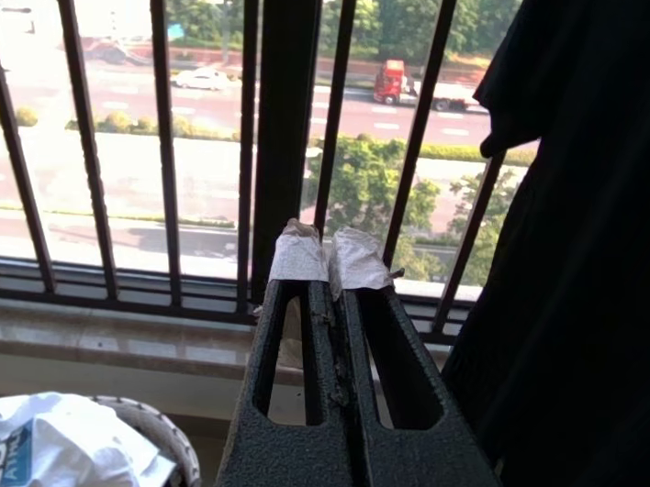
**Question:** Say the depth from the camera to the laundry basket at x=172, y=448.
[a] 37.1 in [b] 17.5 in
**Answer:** a

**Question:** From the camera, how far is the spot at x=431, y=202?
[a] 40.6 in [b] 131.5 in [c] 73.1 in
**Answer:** a

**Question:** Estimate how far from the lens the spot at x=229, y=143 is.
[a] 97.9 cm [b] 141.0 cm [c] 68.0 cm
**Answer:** a

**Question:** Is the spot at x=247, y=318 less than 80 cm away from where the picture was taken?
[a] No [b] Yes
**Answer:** a

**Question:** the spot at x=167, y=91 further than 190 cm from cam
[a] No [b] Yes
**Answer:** a

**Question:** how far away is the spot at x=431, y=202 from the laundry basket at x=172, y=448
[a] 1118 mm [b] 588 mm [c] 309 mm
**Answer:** b

